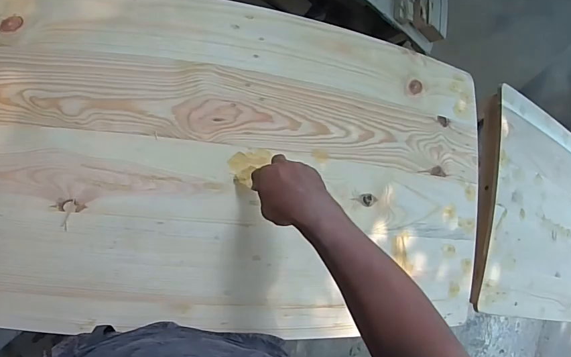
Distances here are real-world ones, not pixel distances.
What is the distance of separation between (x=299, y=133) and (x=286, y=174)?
230mm

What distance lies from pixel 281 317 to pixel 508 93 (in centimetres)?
86.7

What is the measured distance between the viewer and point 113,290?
581 mm

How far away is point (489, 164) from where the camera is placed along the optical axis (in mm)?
1022

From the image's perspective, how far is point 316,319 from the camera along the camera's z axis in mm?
717

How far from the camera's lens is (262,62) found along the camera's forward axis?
0.71 metres

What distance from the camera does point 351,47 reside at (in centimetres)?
79.8

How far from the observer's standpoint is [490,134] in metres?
1.02

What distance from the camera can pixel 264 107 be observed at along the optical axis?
2.334 ft

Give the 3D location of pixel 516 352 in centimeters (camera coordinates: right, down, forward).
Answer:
(164.7, 110.6, 232.1)

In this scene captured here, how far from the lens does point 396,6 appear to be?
110.0 cm

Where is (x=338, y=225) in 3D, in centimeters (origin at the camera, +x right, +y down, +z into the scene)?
(5.9, 5.1, 45.6)

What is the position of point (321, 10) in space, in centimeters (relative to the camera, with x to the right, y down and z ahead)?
(15.8, -63.4, 147.8)

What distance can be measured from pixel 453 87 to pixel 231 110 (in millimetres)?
561

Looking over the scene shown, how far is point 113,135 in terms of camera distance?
23.77 inches
